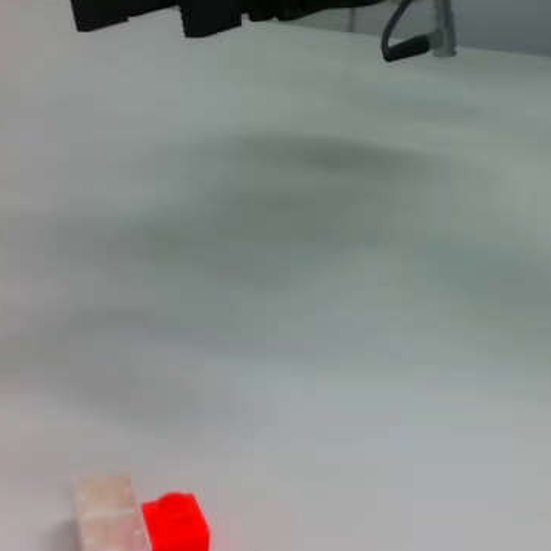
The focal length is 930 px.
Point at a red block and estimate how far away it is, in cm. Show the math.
Pixel: (177, 527)
Endpoints: (149, 535), (207, 524)
Apparent size = √((207 − 149)² + (535 − 524)²) = 59 px
Actual size ≈ 1.5 cm
Depth = focal length × actual size ÷ apparent size = 930 × 1.5 ÷ 59 = 23.6 cm
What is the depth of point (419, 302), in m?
0.39
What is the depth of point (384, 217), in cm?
45.9
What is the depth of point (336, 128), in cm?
57.7
